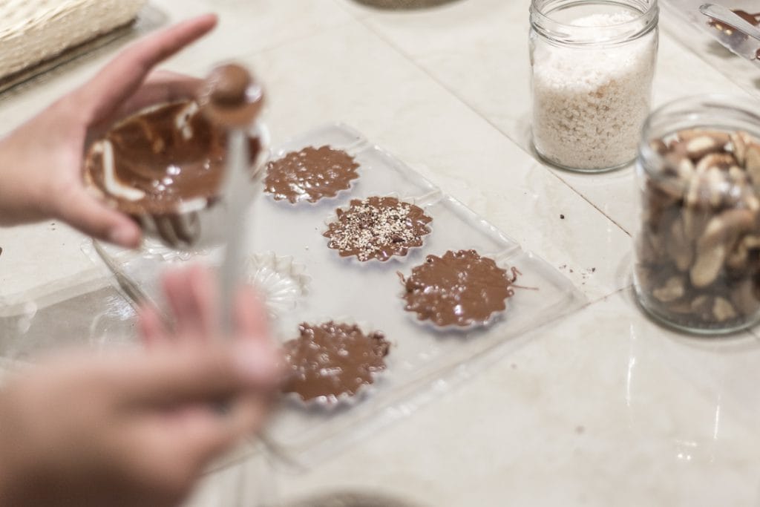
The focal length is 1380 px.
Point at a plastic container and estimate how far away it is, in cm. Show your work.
Pixel: (378, 295)
Edge pixels: (108, 250), (576, 307)
Apparent size = sqrt((576 - 108)**2 + (307 - 250)**2) = 471 px
True size ~ 25.4 cm
Distance = focal length * true size / apparent size = 1380 * 25.4 / 471 = 74.4 cm
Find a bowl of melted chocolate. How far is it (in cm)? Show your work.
Pixel: (165, 169)
Edge pixels: (84, 177), (263, 154)
Apparent size = sqrt((263 - 84)**2 + (177 - 154)**2) = 180 px
True size ~ 9.4 cm
Distance = focal length * true size / apparent size = 1380 * 9.4 / 180 = 72.1 cm
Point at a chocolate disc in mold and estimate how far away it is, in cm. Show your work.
Pixel: (458, 289)
Edge pixels: (405, 292), (513, 282)
Apparent size = sqrt((513 - 405)**2 + (292 - 282)**2) = 108 px
True size ~ 5.8 cm
Distance = focal length * true size / apparent size = 1380 * 5.8 / 108 = 74.1 cm
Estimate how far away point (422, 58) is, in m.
0.948
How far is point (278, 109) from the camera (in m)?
0.911
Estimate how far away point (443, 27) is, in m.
0.981
